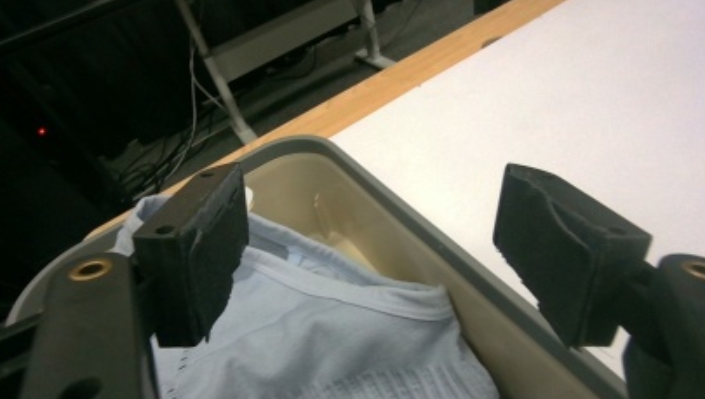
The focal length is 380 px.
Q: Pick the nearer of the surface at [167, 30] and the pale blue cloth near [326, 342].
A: pale blue cloth near [326, 342]
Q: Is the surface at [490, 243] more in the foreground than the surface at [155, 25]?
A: Yes.
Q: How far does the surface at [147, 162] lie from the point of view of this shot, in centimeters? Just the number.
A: 176.2
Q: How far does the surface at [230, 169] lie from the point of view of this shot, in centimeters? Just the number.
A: 9.9
